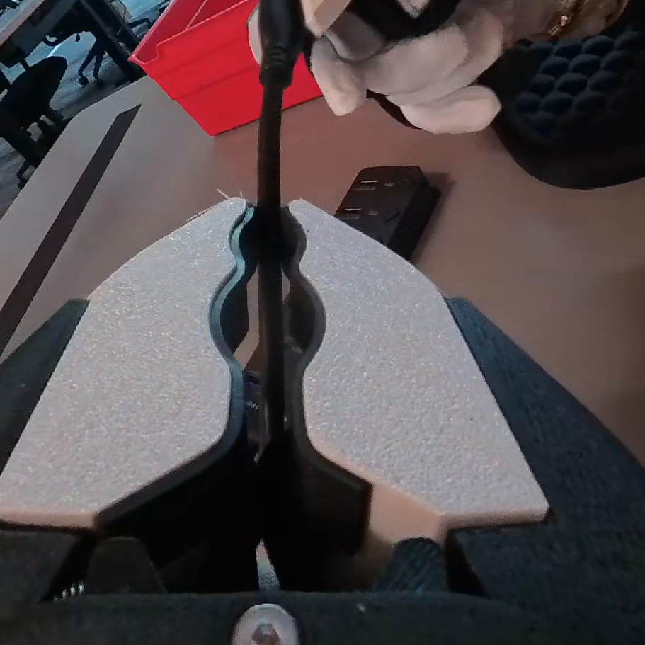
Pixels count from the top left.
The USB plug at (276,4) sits 146 millimetres from the camera.
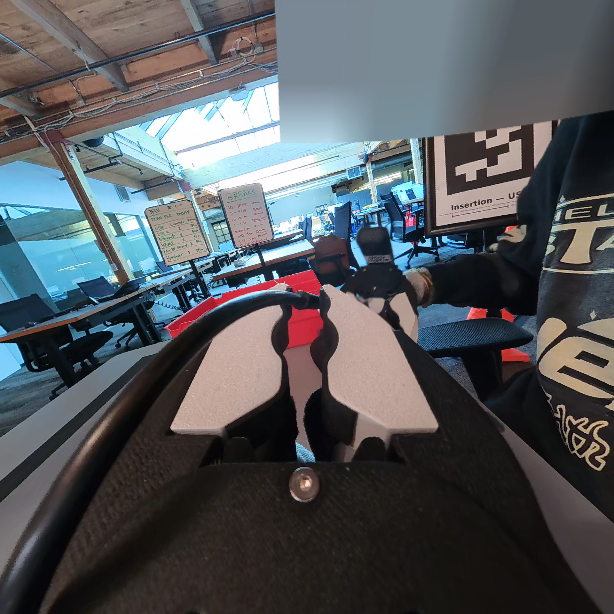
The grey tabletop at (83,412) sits 480 millimetres from the camera.
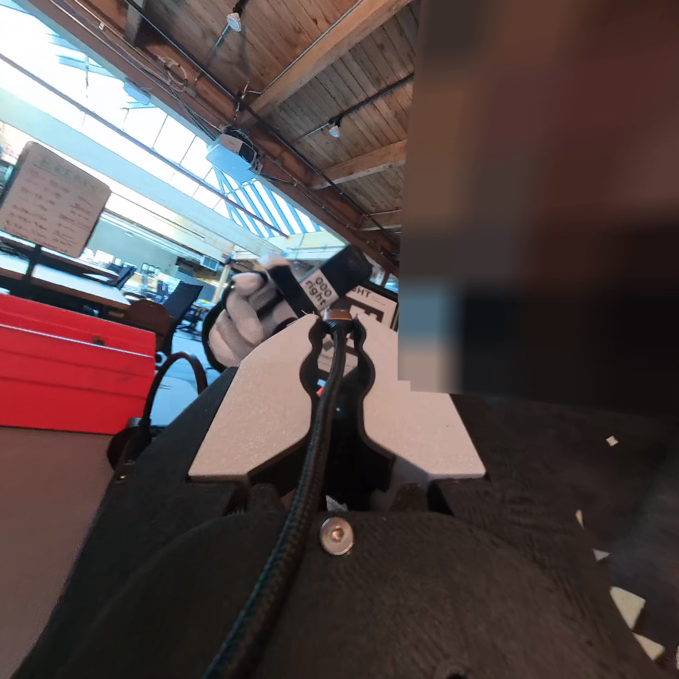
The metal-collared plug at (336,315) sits 129 millimetres from the camera.
